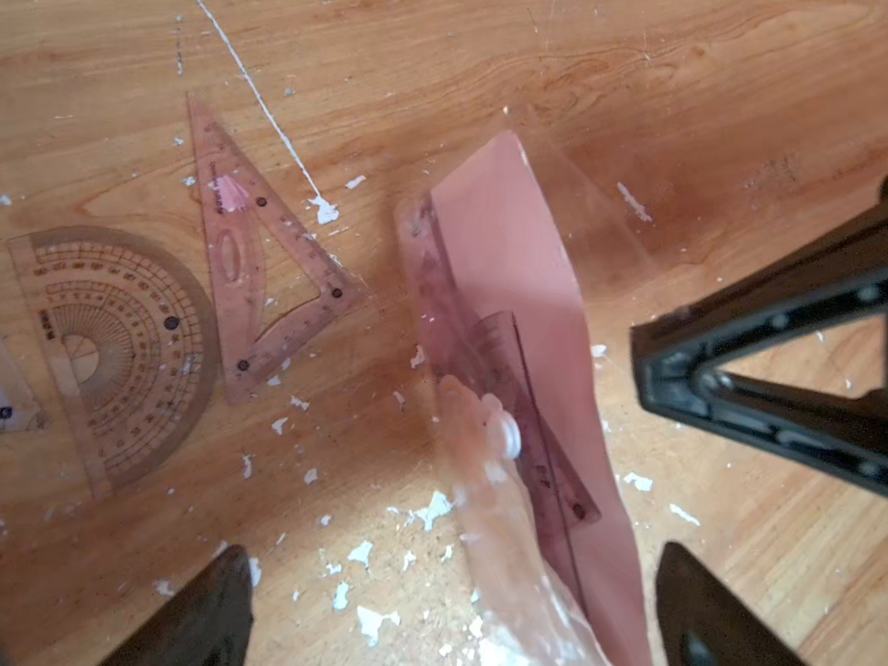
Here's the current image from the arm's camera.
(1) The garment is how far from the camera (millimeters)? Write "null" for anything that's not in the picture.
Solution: null
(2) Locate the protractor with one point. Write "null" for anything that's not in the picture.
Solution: column 129, row 347
